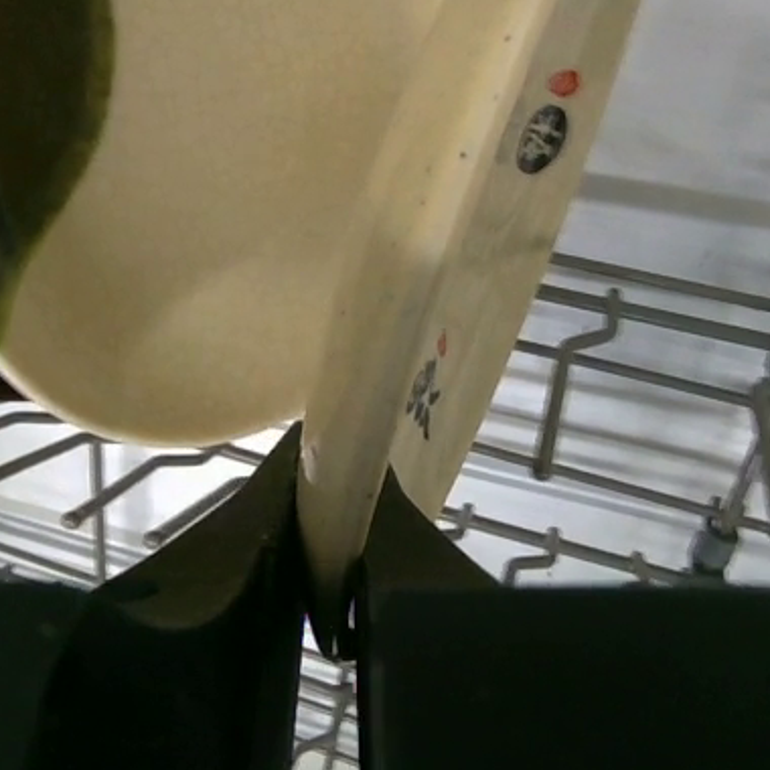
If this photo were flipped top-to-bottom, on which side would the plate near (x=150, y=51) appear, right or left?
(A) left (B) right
A

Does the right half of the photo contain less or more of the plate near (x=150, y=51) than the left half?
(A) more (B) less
B

